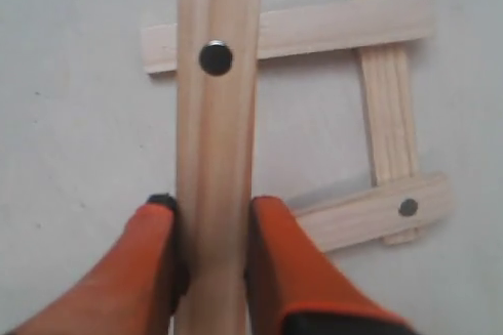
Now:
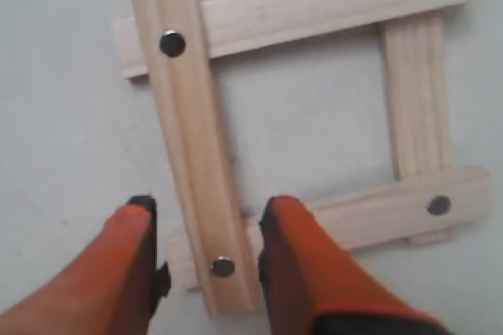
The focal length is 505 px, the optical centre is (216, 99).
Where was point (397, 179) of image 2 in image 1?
[374, 185]
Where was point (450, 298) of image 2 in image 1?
[419, 296]
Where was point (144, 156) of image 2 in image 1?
[157, 154]
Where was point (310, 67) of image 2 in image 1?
[300, 84]
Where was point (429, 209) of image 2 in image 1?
[400, 211]
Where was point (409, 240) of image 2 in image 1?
[383, 240]
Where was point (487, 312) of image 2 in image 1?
[452, 311]
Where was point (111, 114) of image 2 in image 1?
[132, 117]
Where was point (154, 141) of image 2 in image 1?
[166, 142]
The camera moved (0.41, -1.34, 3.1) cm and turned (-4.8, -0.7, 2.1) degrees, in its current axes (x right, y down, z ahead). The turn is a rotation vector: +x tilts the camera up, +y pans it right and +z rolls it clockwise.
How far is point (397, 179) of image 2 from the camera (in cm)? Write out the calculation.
Same point in image 1: (374, 185)
Lens distortion: small
With the camera's turn undone = (374, 185) rotated by (4.8, 0.7, -2.1) degrees = (381, 136)
Shift in y = 136 - 179 = -43 px
Pixels from centre = 136 - 99 = 37 px
Depth = (focal length × move down - pixels from centre × move ahead) / shift = (505 × (-1.34) - 37 × 3.1) / (-43) = (-676.7 - 114.7) / (-43) = -791.4 / (-43) = 18.4 cm
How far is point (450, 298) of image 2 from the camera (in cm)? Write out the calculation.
Same point in image 1: (419, 296)
Lens distortion: small
With the camera's turn undone = (419, 296) rotated by (4.8, 0.7, -2.1) degrees = (427, 242)
Shift in y = 242 - 298 = -56 px
Pixels from centre = 242 - 99 = 143 px
Depth = (focal length × move down - pixels from centre × move ahead) / shift = (505 × (-1.34) - 143 × 3.1) / (-56) = (-676.7 - 443.3) / (-56) = -1120 / (-56) = 20.0 cm
